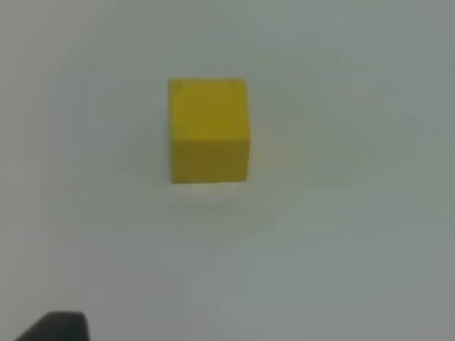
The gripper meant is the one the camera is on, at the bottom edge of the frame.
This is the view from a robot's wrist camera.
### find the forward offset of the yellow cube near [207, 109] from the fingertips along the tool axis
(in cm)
27.3

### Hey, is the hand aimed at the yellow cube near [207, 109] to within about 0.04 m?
no

